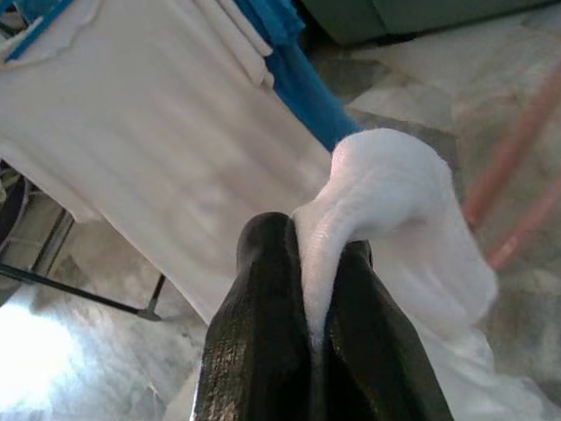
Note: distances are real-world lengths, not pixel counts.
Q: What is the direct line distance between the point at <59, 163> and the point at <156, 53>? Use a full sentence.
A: distance from the point at <59, 163> to the point at <156, 53> is roughly 9.4 inches
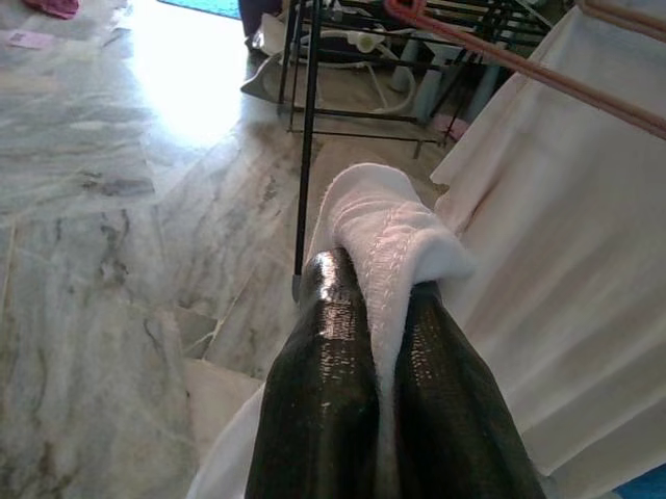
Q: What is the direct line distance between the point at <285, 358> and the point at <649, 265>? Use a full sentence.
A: distance from the point at <285, 358> to the point at <649, 265> is roughly 18.8 inches
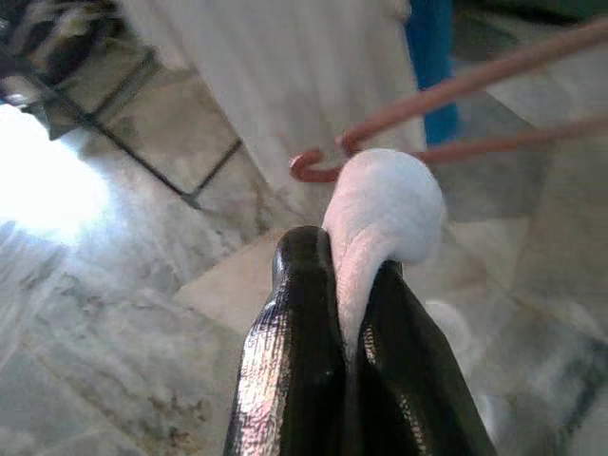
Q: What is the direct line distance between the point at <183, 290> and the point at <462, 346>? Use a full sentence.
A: distance from the point at <183, 290> to the point at <462, 346> is roughly 25.7 inches
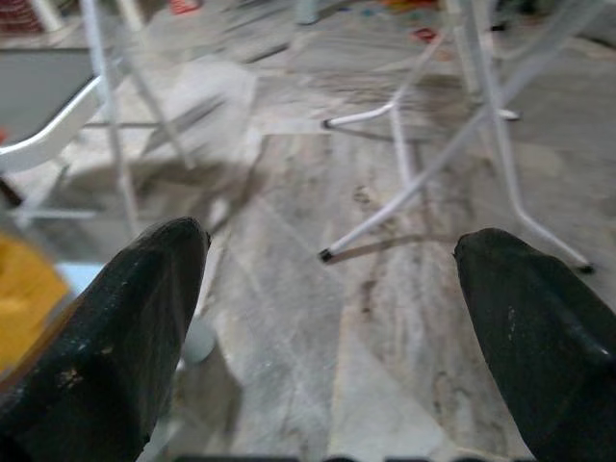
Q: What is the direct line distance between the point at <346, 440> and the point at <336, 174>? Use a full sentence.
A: distance from the point at <346, 440> to the point at <336, 174> is roughly 26.3 inches
